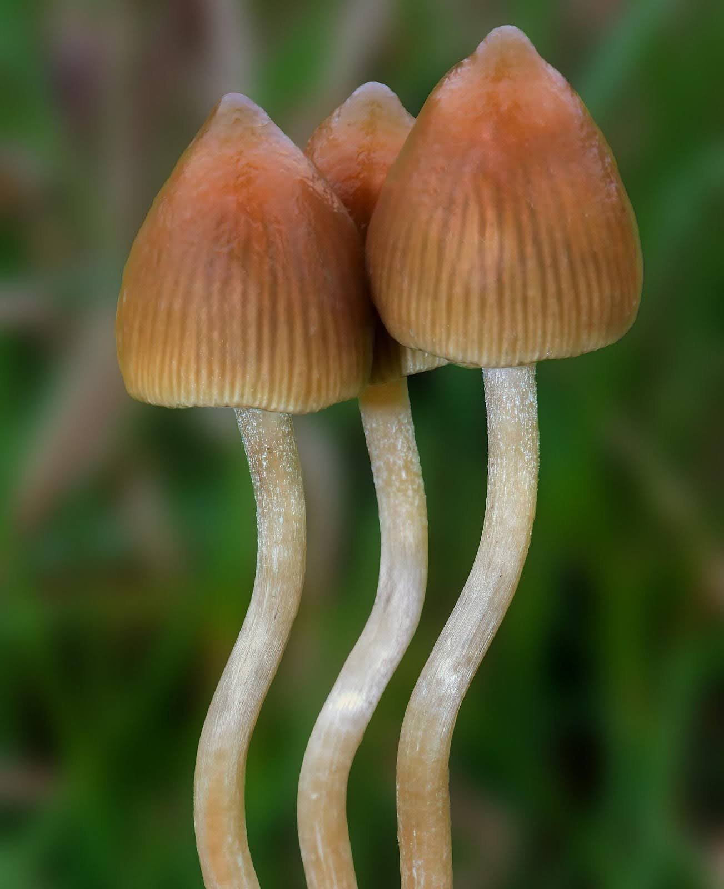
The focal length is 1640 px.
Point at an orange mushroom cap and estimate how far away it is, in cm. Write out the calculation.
Location: (505, 219)
Endpoints: (500, 29), (508, 365)
Size in the image = √((508 - 500)² + (365 - 29)²) = 336 px
Physical size ≈ 1.3 cm
Depth = focal length × physical size / size in the image = 1640 × 1.3 / 336 = 6.3 cm
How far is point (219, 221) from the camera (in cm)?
6.4
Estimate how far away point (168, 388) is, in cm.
6.4
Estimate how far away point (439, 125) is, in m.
0.064
